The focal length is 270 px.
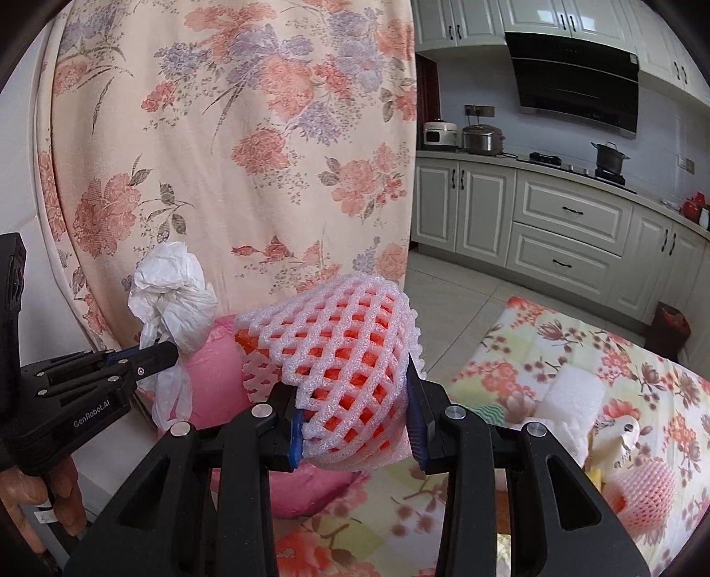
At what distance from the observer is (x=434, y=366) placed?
1.119 m

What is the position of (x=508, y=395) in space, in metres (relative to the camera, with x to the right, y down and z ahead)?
(0.187, 0.126, 0.284)

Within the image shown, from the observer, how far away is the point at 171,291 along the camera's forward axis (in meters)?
0.165

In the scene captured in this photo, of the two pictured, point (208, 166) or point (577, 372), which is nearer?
point (577, 372)

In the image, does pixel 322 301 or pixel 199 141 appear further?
pixel 199 141

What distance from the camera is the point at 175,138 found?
250 millimetres

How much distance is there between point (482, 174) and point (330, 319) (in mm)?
1682

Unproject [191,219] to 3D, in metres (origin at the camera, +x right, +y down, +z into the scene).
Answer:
(-0.222, -0.099, 0.311)

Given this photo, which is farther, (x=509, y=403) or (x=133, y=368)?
(x=509, y=403)

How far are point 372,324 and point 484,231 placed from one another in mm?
1735

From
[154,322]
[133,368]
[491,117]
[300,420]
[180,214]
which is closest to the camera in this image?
[300,420]

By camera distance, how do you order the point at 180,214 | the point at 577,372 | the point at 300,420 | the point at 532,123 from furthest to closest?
the point at 532,123
the point at 180,214
the point at 577,372
the point at 300,420

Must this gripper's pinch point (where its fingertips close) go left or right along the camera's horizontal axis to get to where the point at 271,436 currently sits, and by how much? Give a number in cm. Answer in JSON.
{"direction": "left", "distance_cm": 2.6}

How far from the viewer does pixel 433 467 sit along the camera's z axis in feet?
0.211

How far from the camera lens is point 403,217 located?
61.4cm

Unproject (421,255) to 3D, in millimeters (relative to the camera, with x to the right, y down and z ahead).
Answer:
(498, -289, 2049)

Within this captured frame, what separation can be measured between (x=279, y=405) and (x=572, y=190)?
1647 millimetres

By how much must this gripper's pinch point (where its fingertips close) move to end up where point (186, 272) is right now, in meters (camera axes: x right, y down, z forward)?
(-0.123, -0.051, 0.039)

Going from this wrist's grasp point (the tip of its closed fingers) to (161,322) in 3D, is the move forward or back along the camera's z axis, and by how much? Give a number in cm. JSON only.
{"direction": "forward", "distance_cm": 3.2}

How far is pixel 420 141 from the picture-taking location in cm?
186.4

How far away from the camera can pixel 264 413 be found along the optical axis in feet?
0.247

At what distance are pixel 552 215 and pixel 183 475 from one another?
1.700 meters

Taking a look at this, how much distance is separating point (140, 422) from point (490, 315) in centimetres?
151.2

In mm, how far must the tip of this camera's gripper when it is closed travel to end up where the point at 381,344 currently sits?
32

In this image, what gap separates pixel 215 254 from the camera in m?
0.354

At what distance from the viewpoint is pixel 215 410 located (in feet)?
1.046

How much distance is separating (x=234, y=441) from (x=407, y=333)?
0.076 metres
